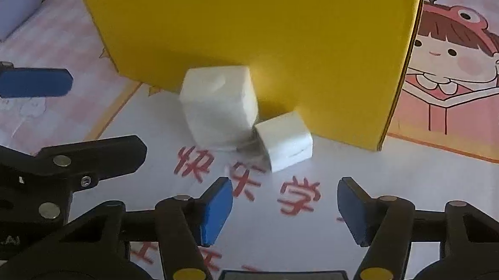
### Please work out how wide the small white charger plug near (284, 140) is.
29 mm

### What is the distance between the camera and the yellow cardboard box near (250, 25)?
165 mm

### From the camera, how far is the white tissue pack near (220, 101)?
178 mm

